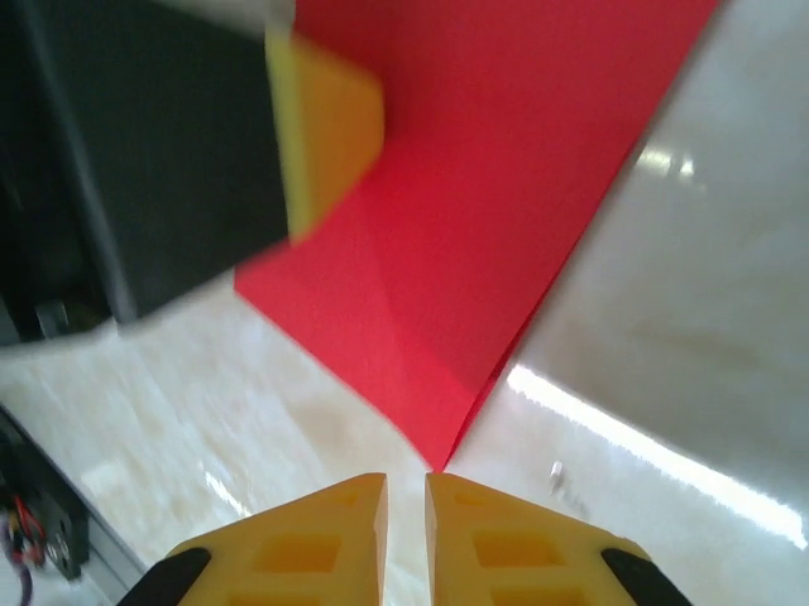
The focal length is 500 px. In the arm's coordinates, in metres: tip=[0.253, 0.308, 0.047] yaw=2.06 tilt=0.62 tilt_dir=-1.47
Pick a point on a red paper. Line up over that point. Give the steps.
Red paper: pixel (506, 190)
Spot straight below the gripper: (491, 420)
Gap right in the picture ≈ 0.002 m
Gap up in the picture ≈ 0.057 m
Picture right, in the arm's axes = (cos(yaw), sin(yaw)) = (cos(2.06), sin(2.06)) = (-0.470, 0.883)
Picture up, in the arm's axes = (-sin(yaw), cos(yaw)) = (-0.883, -0.470)
Move = gap right × picture right + gap up × picture up = 0.002 × (-0.470, 0.883) + 0.057 × (-0.883, -0.470) = (-0.051, -0.025) m
Goal = tip + move = (0.253, 0.308) + (-0.051, -0.025) = (0.202, 0.283) m
Length of the move = √((-0.051)² + (-0.025)²) = 0.057 m
Lined up before moving (within 0.02 m)? 0.057 ≥ 0.02, so no
